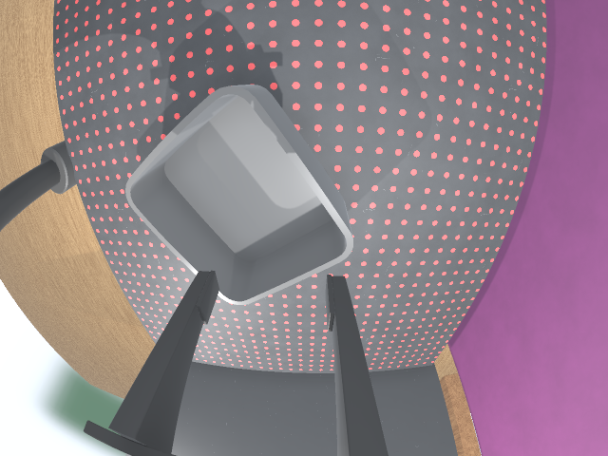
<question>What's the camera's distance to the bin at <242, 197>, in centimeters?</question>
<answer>33.9 centimeters.</answer>
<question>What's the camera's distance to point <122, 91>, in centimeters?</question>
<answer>25.8 centimeters.</answer>
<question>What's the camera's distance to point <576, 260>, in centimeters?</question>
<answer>24.5 centimeters.</answer>
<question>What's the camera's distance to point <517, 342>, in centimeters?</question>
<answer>36.3 centimeters.</answer>
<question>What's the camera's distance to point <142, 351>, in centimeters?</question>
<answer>201.2 centimeters.</answer>
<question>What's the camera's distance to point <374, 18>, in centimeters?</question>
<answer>21.6 centimeters.</answer>
